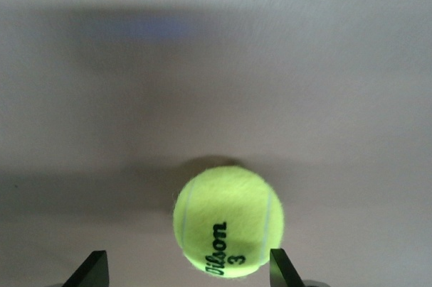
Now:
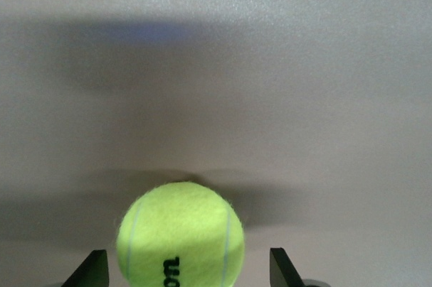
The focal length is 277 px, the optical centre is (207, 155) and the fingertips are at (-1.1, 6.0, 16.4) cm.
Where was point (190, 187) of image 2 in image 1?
[236, 168]
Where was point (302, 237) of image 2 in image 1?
[326, 213]
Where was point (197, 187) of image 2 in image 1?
[242, 169]
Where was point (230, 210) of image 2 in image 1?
[271, 189]
